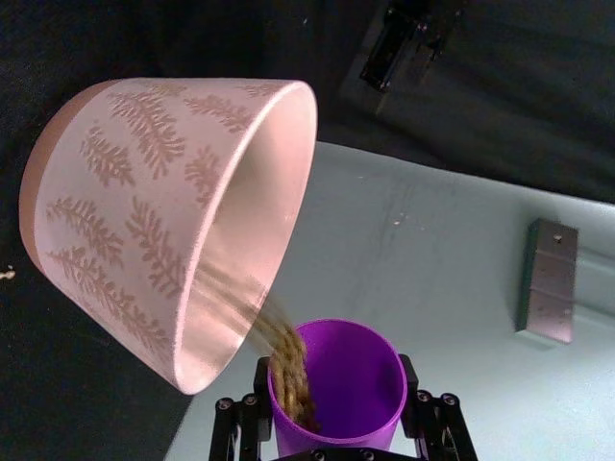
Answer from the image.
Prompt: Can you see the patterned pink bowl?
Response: yes

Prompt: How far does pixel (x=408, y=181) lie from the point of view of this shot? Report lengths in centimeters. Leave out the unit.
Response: 91.3

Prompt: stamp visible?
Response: no

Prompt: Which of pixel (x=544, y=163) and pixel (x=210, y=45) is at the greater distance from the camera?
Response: pixel (x=544, y=163)

